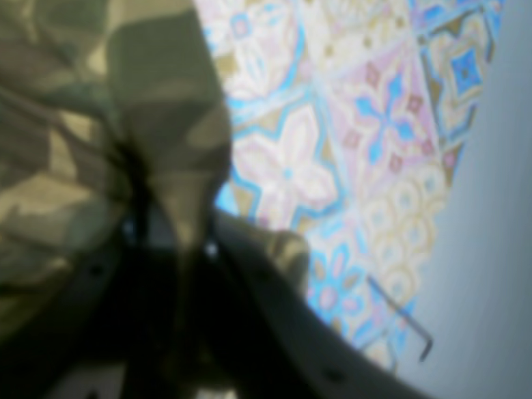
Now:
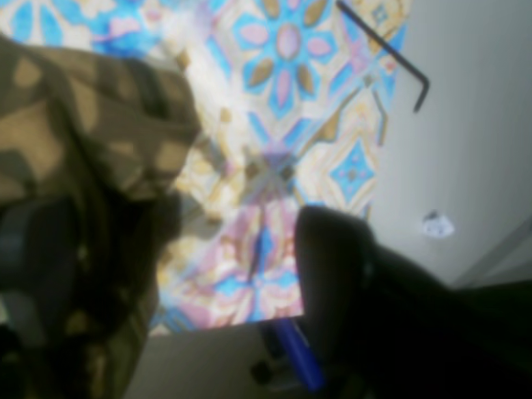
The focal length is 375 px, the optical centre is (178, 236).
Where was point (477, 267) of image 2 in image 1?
out of view
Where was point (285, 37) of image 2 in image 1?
[327, 297]
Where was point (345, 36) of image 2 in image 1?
[372, 301]
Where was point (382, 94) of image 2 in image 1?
[395, 347]
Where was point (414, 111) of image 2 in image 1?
[420, 362]
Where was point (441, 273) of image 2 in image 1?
out of view
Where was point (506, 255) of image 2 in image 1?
out of view
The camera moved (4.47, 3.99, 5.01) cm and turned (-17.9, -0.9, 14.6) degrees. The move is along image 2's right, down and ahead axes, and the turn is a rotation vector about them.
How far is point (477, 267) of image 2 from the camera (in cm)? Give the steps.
Same point in image 1: out of view, so can't triangulate
Depth ≈ 35.3 cm
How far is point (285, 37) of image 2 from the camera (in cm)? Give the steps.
Same point in image 1: (327, 297)
Lens distortion: small
Corrected for the turn = (327, 297) rotated by (17.9, 0.9, -14.6) degrees = (332, 139)
Disparity in y = 139 - 37 = 102 px
Pixels from centre = 139 - 236 = -97 px
Depth = (focal length * move down - pixels from centre * move ahead) / disparity = (375 * 3.99 - (-97) * 5.01) / 102 = (1496.25 - (-485.97)) / 102 = 1982.22 / 102 = 19.4 cm
